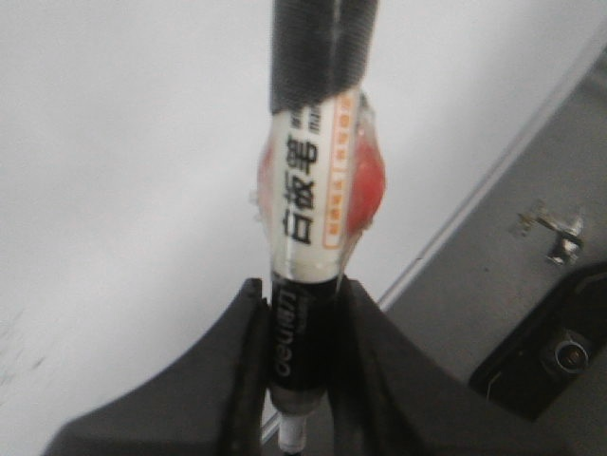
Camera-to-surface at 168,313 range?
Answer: The surface at 168,313 sits about 31.1 cm away.
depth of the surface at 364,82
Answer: It's about 30.7 cm away.
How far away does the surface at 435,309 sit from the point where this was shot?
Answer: Estimated at 104.0 cm.
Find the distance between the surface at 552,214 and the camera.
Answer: It's roughly 101.9 cm from the lens.
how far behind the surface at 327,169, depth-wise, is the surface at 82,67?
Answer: Around 13.6 cm deeper.
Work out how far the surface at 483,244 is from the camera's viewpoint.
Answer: It's about 104.1 cm away.
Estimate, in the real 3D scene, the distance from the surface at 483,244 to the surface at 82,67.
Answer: They're about 97.3 cm apart.
